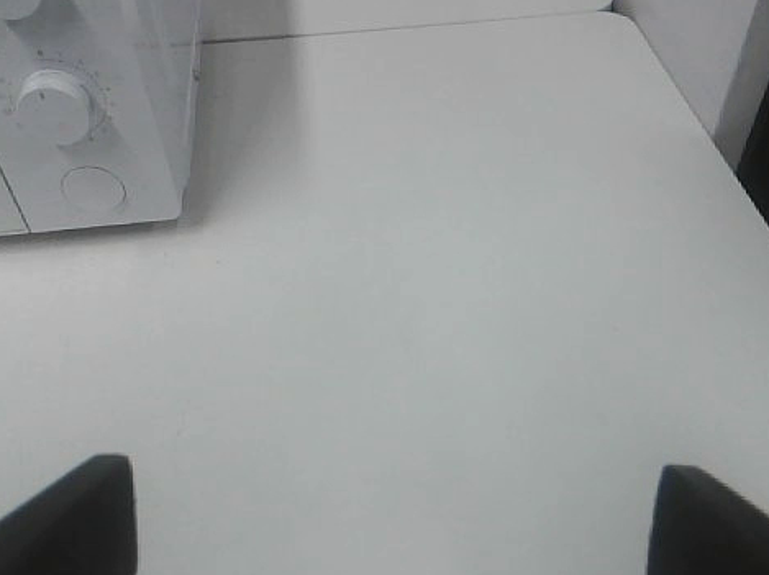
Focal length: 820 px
In the gripper frame, the vertical correction needed to align with the power knob at (56, 108) is 1.4 cm up.
In the pointing direction, the distance still to close between the jaws and the power knob at (56, 108) is 33.8 cm.
The off-center distance of the power knob at (56, 108) from the gripper centerline is 17.1 cm left.
